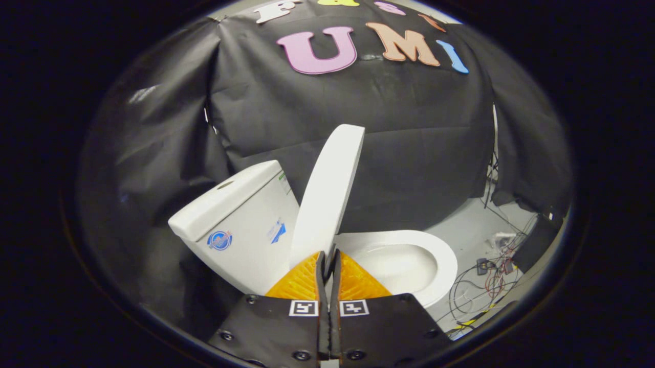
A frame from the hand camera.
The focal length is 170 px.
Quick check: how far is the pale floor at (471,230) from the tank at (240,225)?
Approx. 97.5 centimeters

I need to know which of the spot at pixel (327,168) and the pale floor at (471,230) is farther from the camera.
The pale floor at (471,230)

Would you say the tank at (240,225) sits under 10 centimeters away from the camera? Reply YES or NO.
NO

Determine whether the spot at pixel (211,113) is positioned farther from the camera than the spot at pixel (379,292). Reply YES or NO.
YES

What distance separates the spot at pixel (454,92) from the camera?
Approx. 45.6 centimeters

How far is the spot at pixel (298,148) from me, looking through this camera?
Approx. 54.2 centimeters

